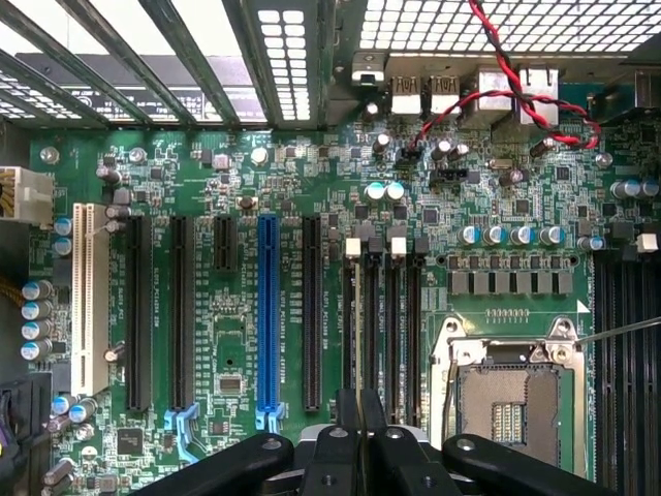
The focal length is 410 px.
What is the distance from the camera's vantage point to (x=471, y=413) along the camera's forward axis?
0.198 meters

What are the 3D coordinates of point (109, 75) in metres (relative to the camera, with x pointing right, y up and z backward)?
(-0.108, 0.087, -0.198)

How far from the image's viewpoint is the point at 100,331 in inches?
7.36

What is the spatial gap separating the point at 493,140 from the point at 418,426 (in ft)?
0.479

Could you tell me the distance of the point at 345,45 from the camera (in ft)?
0.523

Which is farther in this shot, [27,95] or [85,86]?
[85,86]

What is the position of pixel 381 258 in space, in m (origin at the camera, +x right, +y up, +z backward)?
(0.024, -0.003, -0.187)

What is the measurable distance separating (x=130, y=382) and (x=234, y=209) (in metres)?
0.096

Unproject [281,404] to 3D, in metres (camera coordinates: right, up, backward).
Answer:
(-0.023, -0.074, -0.197)

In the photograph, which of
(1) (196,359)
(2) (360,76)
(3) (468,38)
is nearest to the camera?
(3) (468,38)

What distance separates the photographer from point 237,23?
110 mm

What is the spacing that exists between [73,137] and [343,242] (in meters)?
0.141

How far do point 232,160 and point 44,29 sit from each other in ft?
0.300

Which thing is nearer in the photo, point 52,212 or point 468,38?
point 468,38

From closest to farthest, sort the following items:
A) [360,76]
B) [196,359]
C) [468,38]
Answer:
[468,38], [360,76], [196,359]

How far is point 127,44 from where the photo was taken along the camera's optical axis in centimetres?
12.4

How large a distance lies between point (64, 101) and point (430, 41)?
0.150 metres

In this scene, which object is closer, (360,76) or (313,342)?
(360,76)

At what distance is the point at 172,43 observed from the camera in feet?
0.394

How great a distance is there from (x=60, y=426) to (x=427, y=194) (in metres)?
0.204

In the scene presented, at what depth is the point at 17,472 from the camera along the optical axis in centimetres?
14.7

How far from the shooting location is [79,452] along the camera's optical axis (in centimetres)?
19.3

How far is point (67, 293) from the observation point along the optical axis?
193 millimetres
